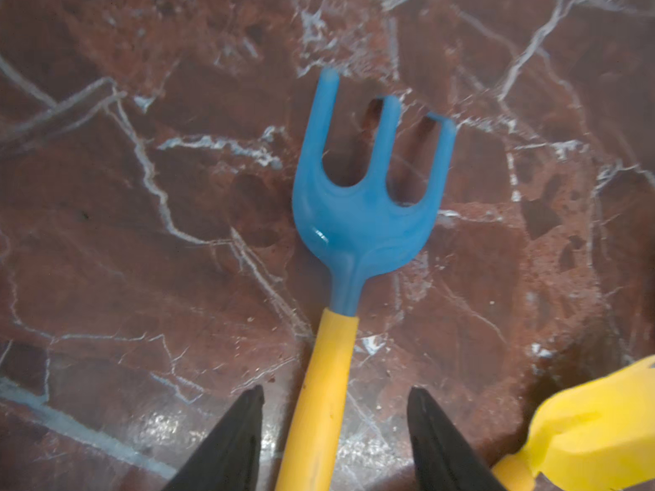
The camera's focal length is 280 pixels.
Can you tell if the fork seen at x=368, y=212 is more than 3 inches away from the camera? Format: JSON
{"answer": true}
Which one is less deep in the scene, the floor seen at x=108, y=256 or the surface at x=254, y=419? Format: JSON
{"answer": "surface at x=254, y=419"}
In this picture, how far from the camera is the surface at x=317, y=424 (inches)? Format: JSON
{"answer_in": 4.9}
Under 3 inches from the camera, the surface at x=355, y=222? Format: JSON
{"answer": false}
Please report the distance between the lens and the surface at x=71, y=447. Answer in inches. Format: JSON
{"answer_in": 4.9}
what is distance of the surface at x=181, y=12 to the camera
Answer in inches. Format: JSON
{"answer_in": 5.1}
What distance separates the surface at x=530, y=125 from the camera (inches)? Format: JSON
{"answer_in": 6.6}
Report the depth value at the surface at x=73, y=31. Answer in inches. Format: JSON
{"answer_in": 4.8}
